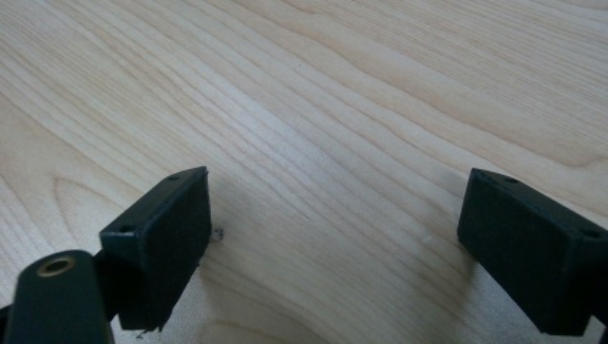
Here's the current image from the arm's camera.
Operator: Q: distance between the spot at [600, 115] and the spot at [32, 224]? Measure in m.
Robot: Roughly 0.21 metres in a straight line.
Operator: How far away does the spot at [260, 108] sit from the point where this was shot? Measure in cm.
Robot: About 13 centimetres from the camera.
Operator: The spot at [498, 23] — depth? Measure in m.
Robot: Its depth is about 0.15 metres.
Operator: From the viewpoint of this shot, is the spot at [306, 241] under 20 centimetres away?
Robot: yes
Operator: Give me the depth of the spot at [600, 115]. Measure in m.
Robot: 0.12 metres, roughly.
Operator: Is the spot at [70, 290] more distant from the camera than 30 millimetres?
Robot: yes
